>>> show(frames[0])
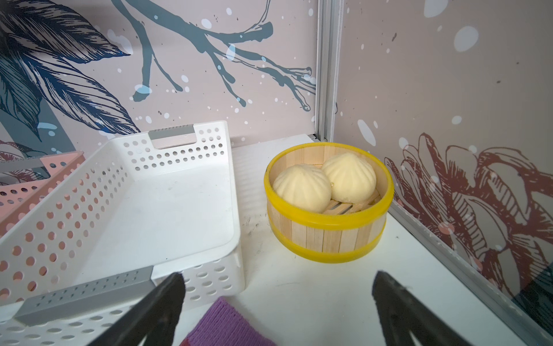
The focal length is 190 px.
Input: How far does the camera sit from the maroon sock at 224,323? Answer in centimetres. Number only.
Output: 17.5
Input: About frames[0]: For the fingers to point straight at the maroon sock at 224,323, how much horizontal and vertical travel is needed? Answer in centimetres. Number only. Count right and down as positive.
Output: [-4.9, +10.5]
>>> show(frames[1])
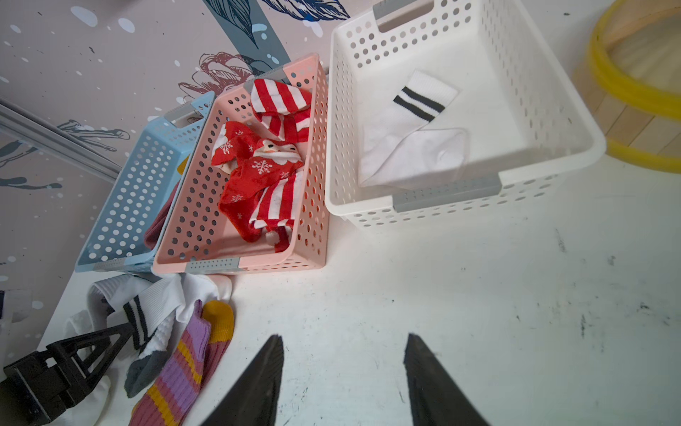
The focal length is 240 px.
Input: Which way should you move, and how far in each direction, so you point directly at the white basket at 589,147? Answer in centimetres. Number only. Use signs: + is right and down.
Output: [+17.0, -5.1]
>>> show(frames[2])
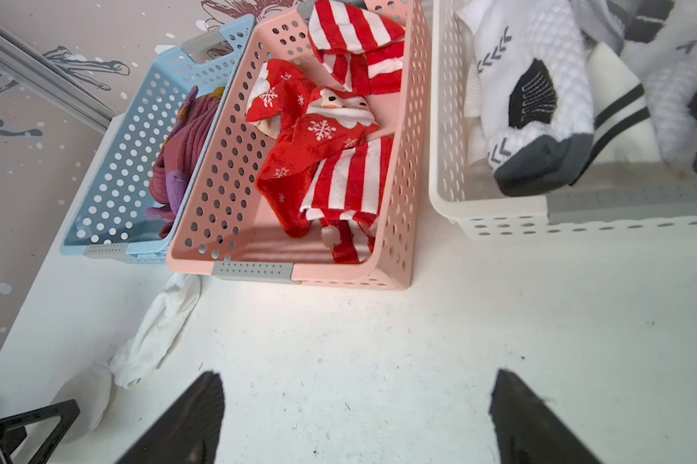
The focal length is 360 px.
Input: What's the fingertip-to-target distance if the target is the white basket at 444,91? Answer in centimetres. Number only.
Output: 22.6
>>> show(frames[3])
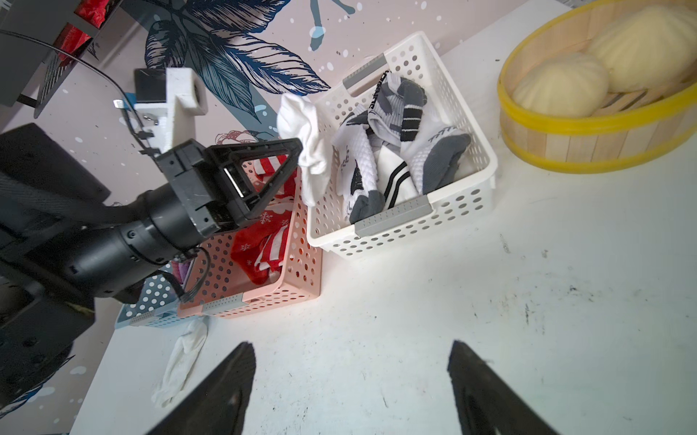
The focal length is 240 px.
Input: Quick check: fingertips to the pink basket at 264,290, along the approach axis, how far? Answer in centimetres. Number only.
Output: 15.4
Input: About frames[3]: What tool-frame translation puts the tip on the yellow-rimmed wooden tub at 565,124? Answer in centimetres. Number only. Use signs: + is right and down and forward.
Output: [+18.8, -5.9, +16.4]
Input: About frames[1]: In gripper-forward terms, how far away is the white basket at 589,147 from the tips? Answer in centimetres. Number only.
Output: 10.4
